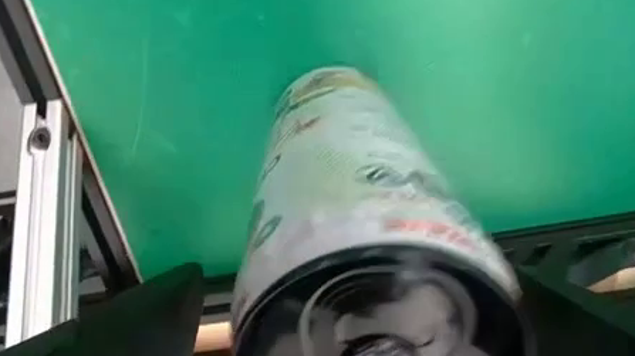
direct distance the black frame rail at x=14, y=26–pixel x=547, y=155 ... 25 cm
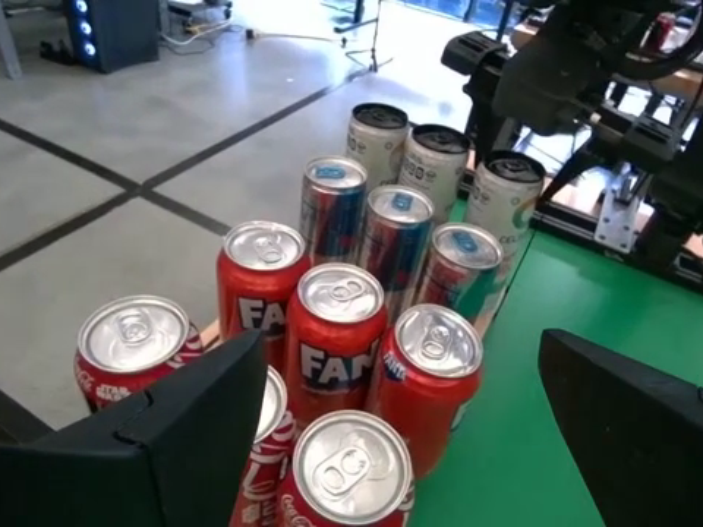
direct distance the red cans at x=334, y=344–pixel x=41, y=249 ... 165 cm
